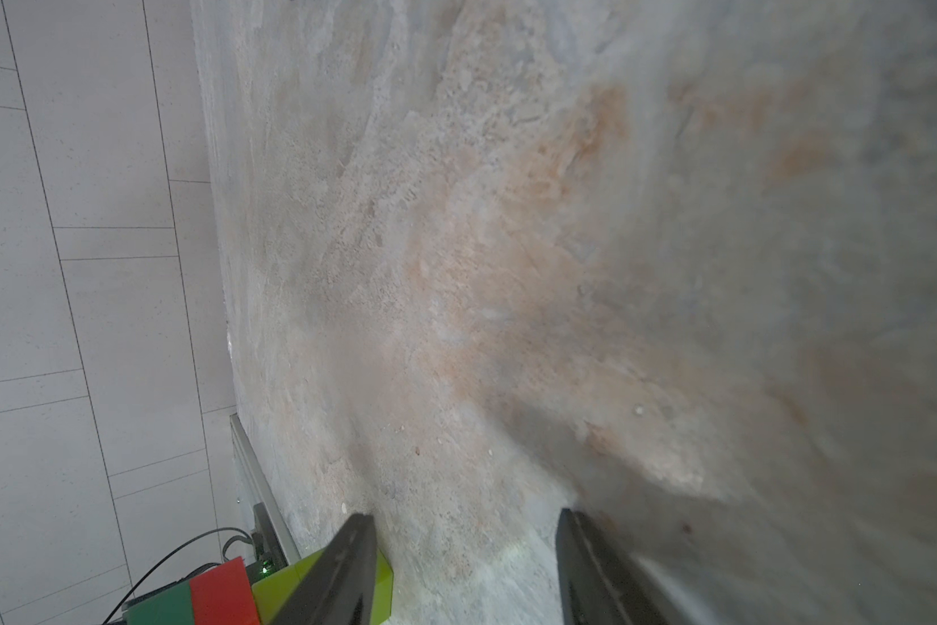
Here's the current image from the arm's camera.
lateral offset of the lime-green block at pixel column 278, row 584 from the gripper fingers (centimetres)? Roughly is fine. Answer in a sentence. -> For the fingers to line up with the lime-green block at pixel column 278, row 584, the hand should shift 9 centimeters to the left.
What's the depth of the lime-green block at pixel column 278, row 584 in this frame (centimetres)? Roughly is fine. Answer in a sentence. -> Along the camera's viewing axis, the lime-green block at pixel column 278, row 584 is 19 centimeters out.
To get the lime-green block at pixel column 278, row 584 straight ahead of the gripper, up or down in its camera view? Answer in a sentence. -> Aiming the end effector at the lime-green block at pixel column 278, row 584 requires, in the camera image, a move down.
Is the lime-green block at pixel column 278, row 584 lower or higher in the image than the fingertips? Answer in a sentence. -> In the image, the lime-green block at pixel column 278, row 584 appears lower than the fingertips.
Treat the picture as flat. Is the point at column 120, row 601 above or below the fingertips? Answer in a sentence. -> In the picture, the point at column 120, row 601 is below the fingertips.
